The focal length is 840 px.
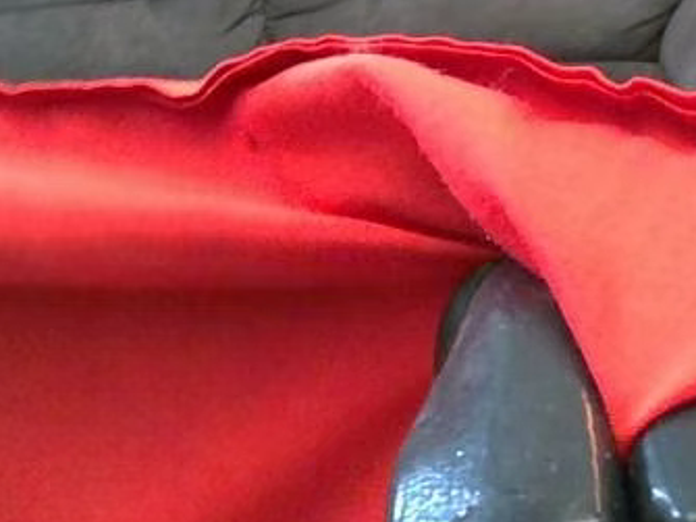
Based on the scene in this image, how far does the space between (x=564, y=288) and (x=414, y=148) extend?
27 mm

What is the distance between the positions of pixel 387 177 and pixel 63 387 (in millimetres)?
56

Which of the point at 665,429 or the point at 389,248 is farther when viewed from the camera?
the point at 389,248

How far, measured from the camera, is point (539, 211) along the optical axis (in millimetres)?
72

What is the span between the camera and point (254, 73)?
99 mm

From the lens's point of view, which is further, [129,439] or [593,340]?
[129,439]

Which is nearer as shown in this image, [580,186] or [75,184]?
[580,186]

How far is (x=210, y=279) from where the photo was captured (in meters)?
0.100

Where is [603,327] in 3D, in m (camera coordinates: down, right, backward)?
(0.005, 0.020, -0.063)

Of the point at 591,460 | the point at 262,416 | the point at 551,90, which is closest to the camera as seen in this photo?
the point at 591,460

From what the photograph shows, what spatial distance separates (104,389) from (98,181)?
3.1 centimetres

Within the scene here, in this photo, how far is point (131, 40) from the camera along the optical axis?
101.8cm

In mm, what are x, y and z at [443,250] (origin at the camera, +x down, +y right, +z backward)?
(-1, 10, -90)

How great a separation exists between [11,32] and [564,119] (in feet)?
3.508

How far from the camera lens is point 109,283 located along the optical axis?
0.104m

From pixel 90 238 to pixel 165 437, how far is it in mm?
30

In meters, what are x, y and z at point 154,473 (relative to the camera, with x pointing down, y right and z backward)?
(0.028, -0.025, -0.115)

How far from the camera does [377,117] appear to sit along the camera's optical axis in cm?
8.9

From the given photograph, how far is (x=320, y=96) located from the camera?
91mm

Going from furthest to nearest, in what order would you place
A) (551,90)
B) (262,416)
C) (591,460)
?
(262,416)
(551,90)
(591,460)

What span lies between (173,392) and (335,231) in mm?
35

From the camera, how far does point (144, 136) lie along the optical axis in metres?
0.101

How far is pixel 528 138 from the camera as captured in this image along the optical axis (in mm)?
79
